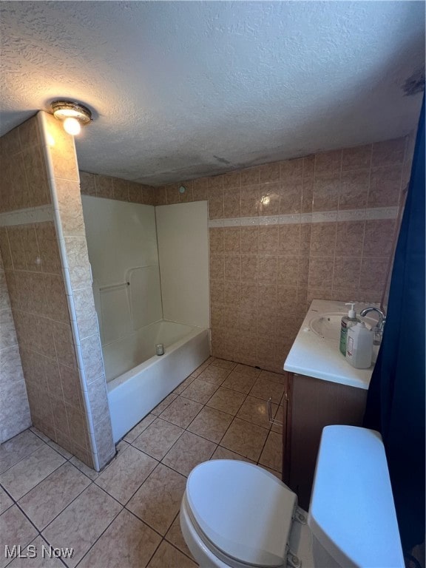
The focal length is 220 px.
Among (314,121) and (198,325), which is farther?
(198,325)

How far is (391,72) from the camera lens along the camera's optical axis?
2.98ft

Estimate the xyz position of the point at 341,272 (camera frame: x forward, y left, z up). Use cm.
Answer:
(186, -106, 9)

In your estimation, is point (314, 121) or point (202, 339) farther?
point (202, 339)

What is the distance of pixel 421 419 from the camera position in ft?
2.32

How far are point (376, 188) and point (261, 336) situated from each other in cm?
164

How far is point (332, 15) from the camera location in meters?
0.66

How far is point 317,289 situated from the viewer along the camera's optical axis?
77.8 inches

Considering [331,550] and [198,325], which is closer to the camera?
[331,550]

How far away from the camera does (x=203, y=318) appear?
9.09ft

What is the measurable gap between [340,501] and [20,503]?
174 cm

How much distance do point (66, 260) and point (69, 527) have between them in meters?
1.39

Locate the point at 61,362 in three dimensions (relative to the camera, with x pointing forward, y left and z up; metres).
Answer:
(1.41, 0.95, -0.49)

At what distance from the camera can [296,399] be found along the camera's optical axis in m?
1.07

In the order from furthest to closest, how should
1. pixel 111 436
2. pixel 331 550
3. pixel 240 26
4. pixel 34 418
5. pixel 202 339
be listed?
pixel 202 339, pixel 34 418, pixel 111 436, pixel 240 26, pixel 331 550

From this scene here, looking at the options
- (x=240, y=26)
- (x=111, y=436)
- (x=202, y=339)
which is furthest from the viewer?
(x=202, y=339)

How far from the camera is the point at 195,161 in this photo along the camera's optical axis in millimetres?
1916

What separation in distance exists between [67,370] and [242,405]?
1.43m

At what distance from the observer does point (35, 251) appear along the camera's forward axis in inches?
52.2

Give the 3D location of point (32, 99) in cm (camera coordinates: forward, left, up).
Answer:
(100, 80, 82)

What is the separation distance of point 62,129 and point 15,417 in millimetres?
2060

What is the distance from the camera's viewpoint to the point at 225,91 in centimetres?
100

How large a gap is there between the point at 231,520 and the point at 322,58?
5.58 ft
